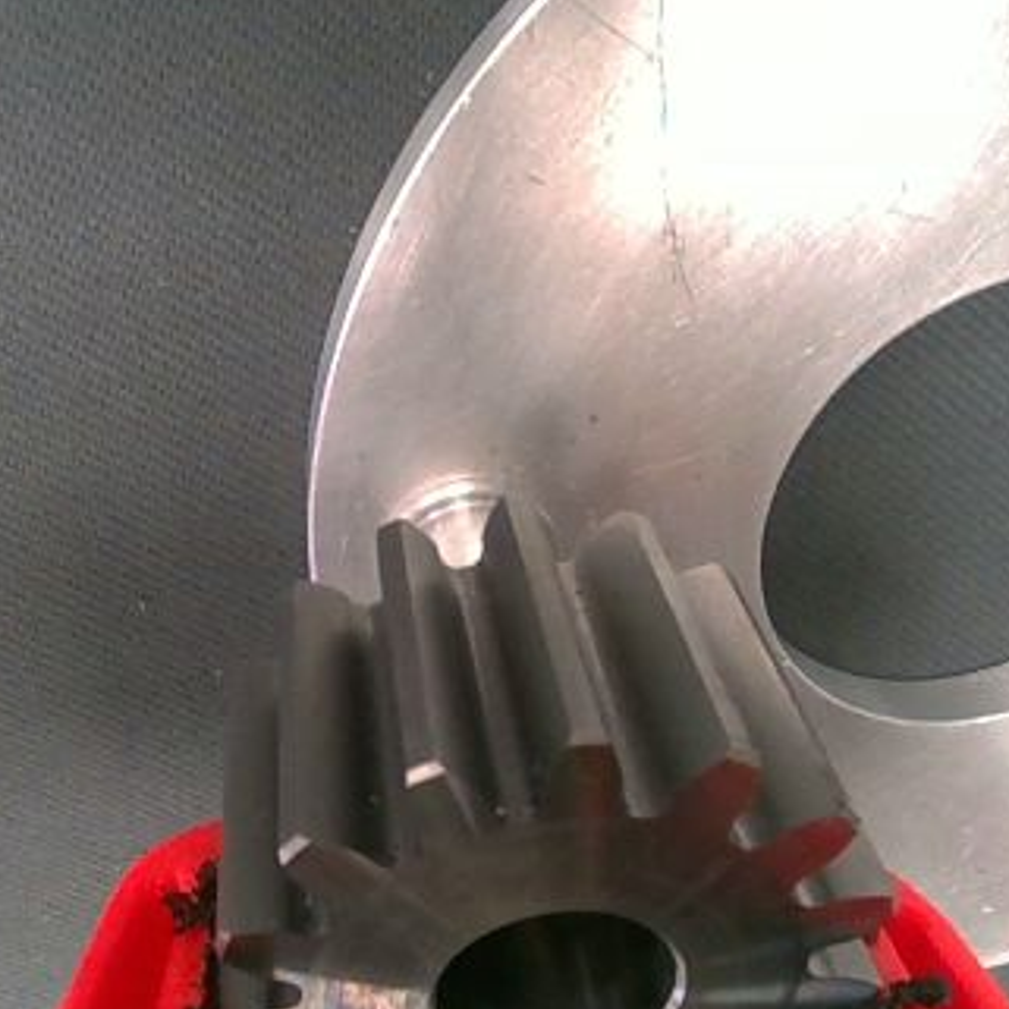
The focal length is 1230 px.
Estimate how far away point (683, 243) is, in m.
0.104
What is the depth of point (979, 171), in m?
0.102
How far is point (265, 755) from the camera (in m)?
0.081
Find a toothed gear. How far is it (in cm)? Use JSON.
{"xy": [545, 872], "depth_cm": 7.0}
